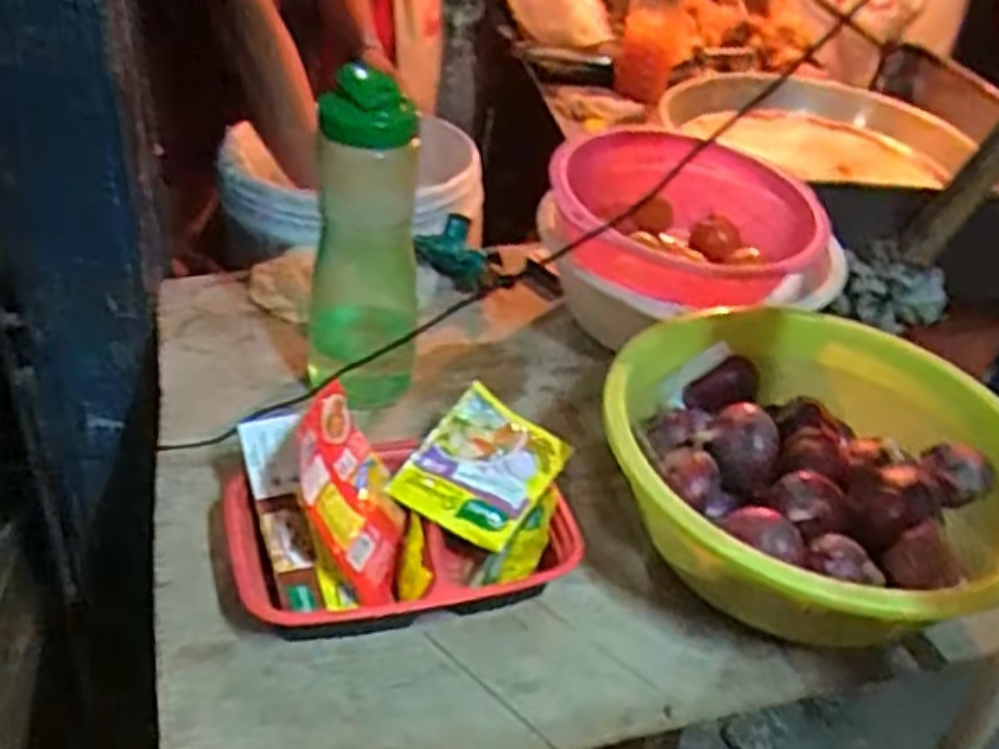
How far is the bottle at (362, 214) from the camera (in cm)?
73.6
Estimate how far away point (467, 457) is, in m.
0.653
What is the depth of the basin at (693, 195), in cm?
89.4
